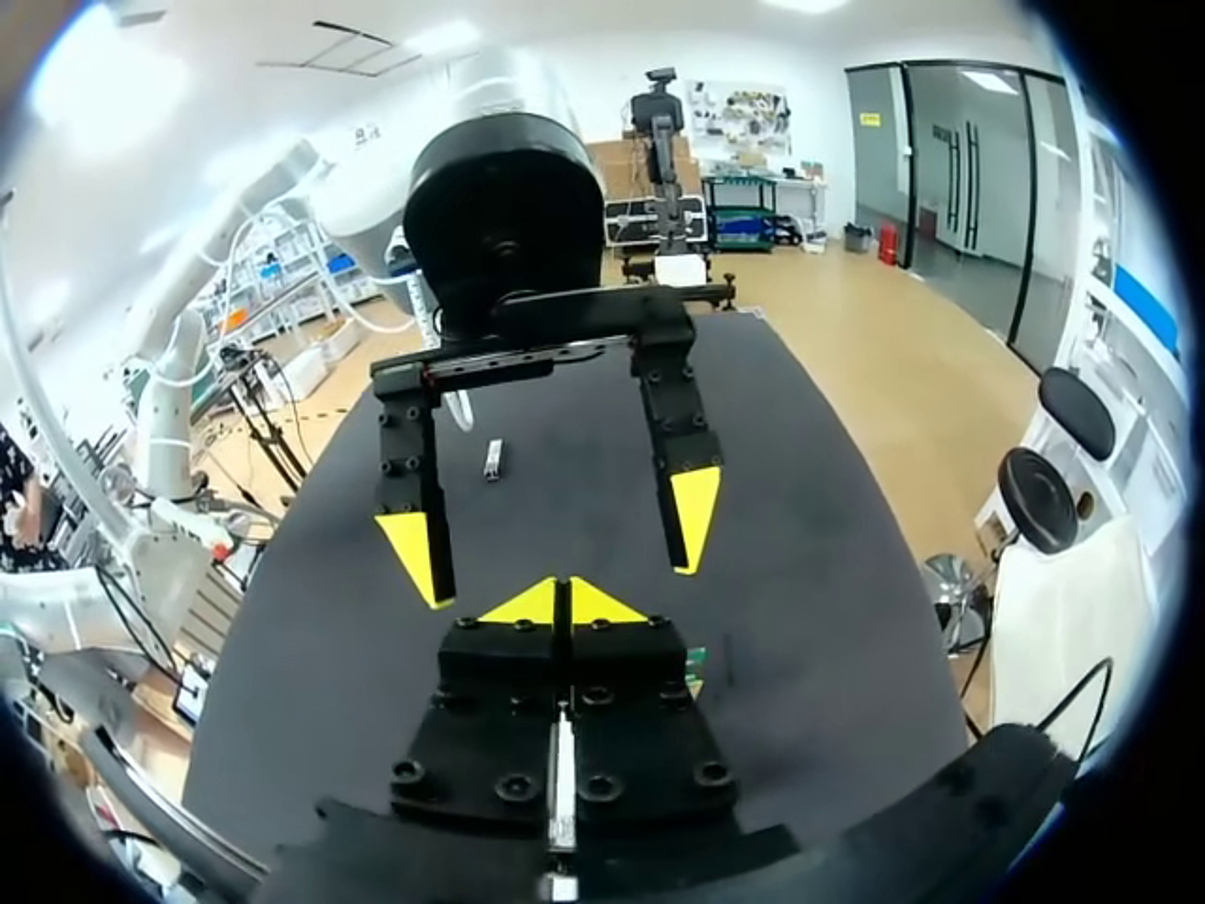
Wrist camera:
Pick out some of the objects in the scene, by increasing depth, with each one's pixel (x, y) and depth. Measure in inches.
- small silver metal object: [492, 466], 15.9 in
- red fire extinguisher: [887, 232], 101.8 in
- gray trash can: [857, 238], 114.9 in
- metal storage shelf: [765, 208], 120.5 in

